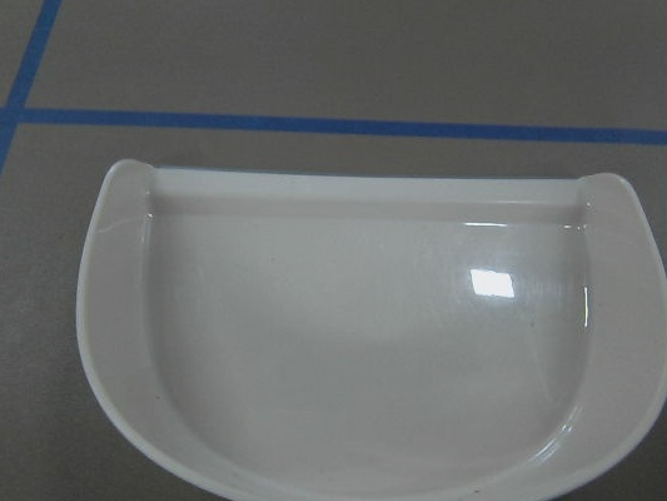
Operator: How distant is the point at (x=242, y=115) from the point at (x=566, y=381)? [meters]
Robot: 0.209 m.
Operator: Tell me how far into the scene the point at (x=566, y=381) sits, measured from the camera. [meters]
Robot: 0.245 m.
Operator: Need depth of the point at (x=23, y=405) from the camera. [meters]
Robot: 0.242 m.
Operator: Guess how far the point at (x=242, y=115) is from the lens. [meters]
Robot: 0.317 m.
